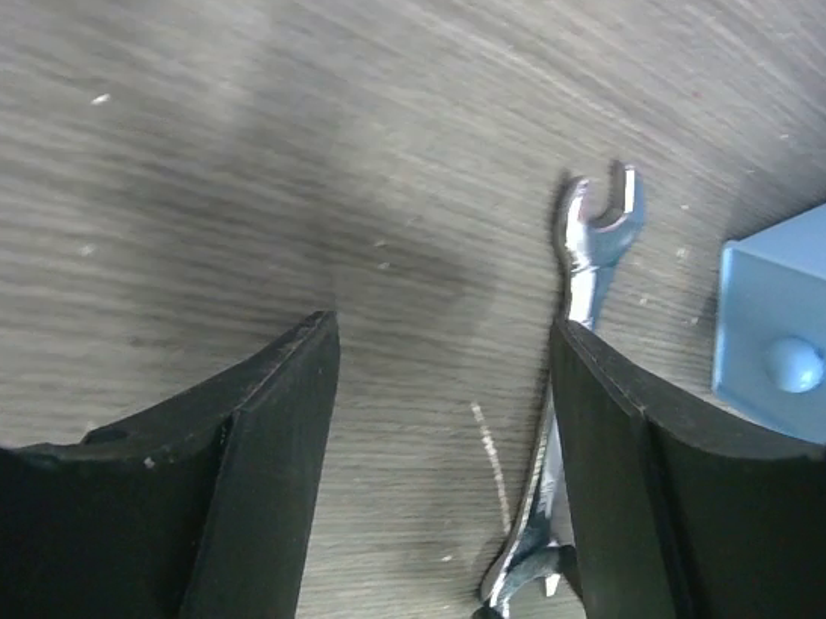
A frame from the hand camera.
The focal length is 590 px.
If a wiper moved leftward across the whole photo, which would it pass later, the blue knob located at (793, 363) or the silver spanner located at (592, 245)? the silver spanner
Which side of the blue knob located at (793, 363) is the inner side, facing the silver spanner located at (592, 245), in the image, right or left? left
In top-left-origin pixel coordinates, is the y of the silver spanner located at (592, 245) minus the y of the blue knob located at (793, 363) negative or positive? negative
